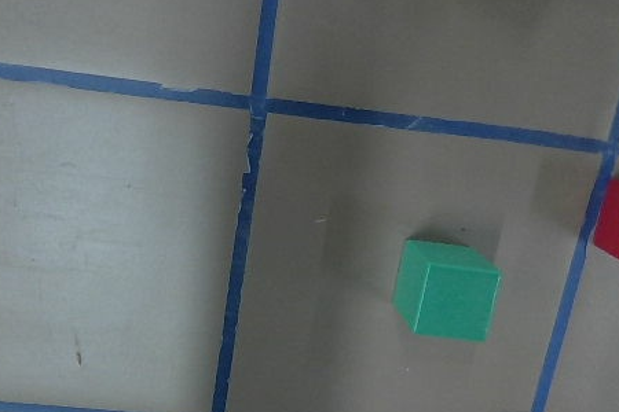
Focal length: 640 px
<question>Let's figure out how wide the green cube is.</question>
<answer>2.5in.</answer>
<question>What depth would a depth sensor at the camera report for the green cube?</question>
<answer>15.7in.</answer>
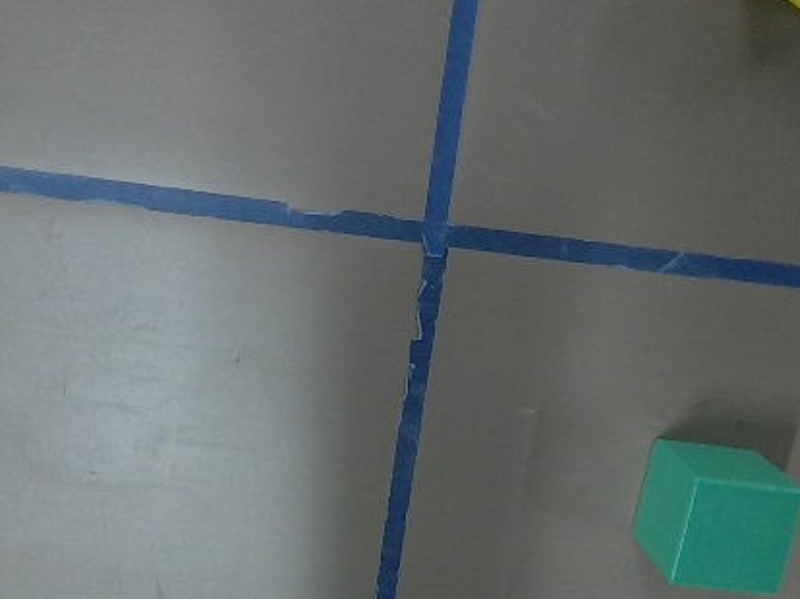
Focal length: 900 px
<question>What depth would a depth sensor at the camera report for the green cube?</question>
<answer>14.5in.</answer>
